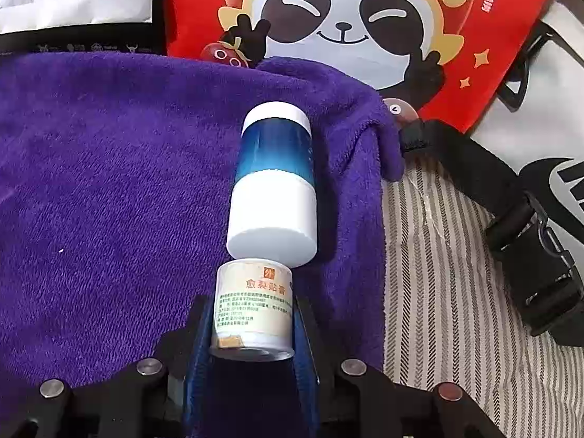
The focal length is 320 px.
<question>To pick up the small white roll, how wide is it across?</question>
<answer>0.027 metres.</answer>
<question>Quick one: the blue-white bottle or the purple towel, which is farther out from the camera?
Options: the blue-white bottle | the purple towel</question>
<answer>the purple towel</answer>
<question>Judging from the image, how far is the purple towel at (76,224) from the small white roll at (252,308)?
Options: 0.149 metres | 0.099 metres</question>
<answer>0.099 metres</answer>
